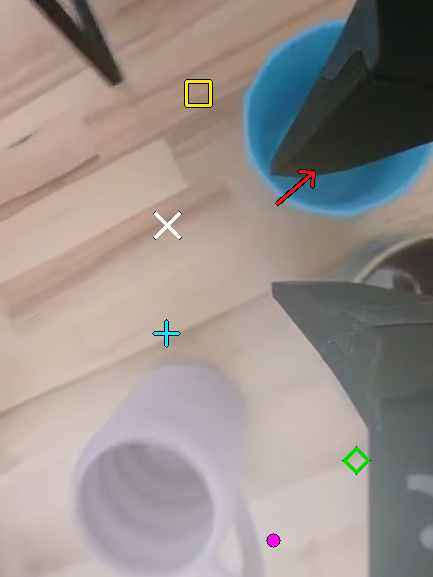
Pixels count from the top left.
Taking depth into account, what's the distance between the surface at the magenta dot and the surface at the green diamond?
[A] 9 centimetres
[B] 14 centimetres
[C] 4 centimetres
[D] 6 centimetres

A

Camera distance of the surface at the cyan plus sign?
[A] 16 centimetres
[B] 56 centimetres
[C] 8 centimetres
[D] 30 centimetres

D

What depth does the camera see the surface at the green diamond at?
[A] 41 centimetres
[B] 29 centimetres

B

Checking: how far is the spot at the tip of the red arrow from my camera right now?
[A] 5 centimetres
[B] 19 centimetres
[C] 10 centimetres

C

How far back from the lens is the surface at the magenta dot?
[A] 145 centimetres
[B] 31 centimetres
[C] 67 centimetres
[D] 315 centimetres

B

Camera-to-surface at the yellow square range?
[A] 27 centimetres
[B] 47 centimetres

A

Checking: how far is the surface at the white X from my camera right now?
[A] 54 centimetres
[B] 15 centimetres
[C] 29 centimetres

C

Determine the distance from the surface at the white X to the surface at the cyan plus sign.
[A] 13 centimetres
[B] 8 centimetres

B

